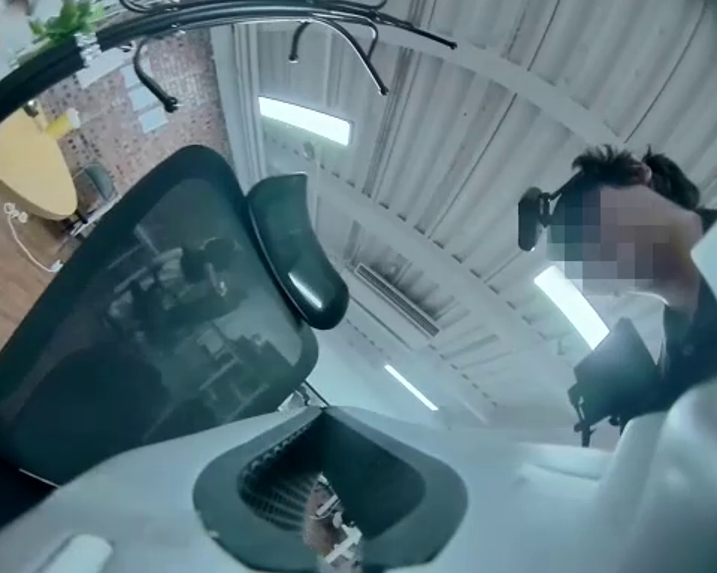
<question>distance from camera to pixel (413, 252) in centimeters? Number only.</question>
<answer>233.5</answer>
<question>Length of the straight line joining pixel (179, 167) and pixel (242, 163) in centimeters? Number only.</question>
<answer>316.3</answer>
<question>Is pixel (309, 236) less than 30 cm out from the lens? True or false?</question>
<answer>false</answer>
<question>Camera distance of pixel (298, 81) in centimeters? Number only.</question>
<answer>173.7</answer>
